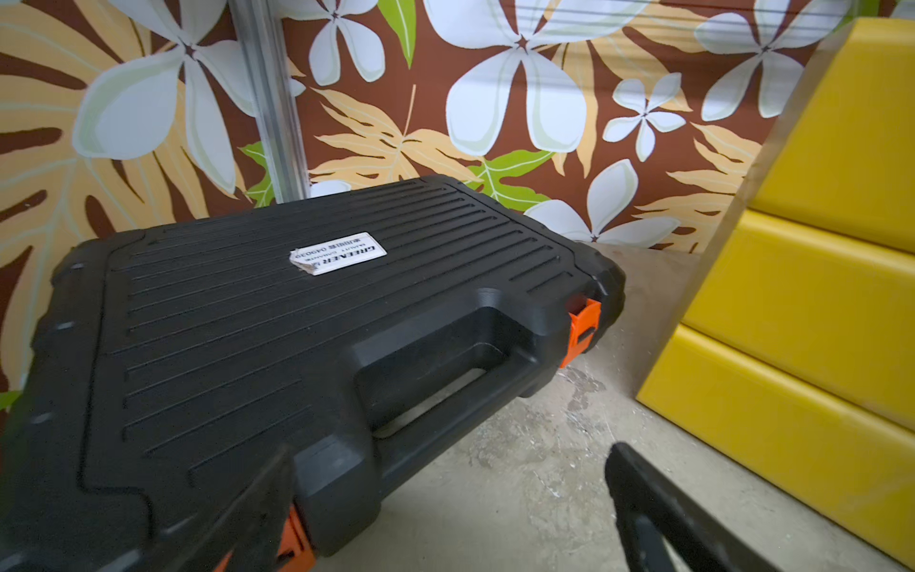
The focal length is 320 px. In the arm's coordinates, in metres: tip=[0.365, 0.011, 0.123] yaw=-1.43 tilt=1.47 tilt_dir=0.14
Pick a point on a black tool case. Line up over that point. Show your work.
Black tool case: pixel (208, 356)
Going straight down, the gripper lands at: (448, 521)
Gap right in the image ≈ -0.124 m
Gap up in the image ≈ 0.066 m
Image right, in the arm's axes = (cos(yaw), sin(yaw)) = (cos(-1.43), sin(-1.43)) = (0.140, -0.990)
Image up, in the arm's axes = (-sin(yaw), cos(yaw)) = (0.990, 0.140)
Move = gap right · image right + gap up · image up = -0.124 · (0.140, -0.990) + 0.066 · (0.990, 0.140) = (0.048, 0.132) m
New position = tip + move = (0.365, 0.011) + (0.048, 0.132) = (0.413, 0.143) m
Length of the move = √(0.048² + 0.132²) = 0.140 m
Already lined up (within 0.02 m)? 0.140 ≥ 0.02, so no
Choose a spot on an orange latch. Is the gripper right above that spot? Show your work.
Orange latch: pixel (586, 322)
Going straight down, the gripper lands at: (448, 521)
Gap right in the image ≈ 0.100 m
Gap up in the image ≈ 0.130 m
Image right, in the arm's axes = (cos(yaw), sin(yaw)) = (cos(-1.43), sin(-1.43)) = (0.140, -0.990)
Image up, in the arm's axes = (-sin(yaw), cos(yaw)) = (0.990, 0.140)
Move = gap right · image right + gap up · image up = 0.100 · (0.140, -0.990) + 0.130 · (0.990, 0.140) = (0.143, -0.081) m
New position = tip + move = (0.365, 0.011) + (0.143, -0.081) = (0.508, -0.070) m
Length of the move = √(0.143² + (-0.081)²) = 0.164 m
Lined up (within 0.02 m)? 0.164 ≥ 0.02, so no
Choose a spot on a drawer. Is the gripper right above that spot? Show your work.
Drawer: pixel (821, 447)
Going straight down, the gripper lands at: (448, 521)
Gap right in the image ≈ 0.209 m
Gap up in the image ≈ 0.050 m
Image right, in the arm's axes = (cos(yaw), sin(yaw)) = (cos(-1.43), sin(-1.43)) = (0.140, -0.990)
Image up, in the arm's axes = (-sin(yaw), cos(yaw)) = (0.990, 0.140)
Move = gap right · image right + gap up · image up = 0.209 · (0.140, -0.990) + 0.050 · (0.990, 0.140) = (0.079, -0.200) m
New position = tip + move = (0.365, 0.011) + (0.079, -0.200) = (0.444, -0.189) m
Length of the move = √(0.079² + (-0.200)²) = 0.215 m
Lined up (within 0.02 m)? 0.215 ≥ 0.02, so no
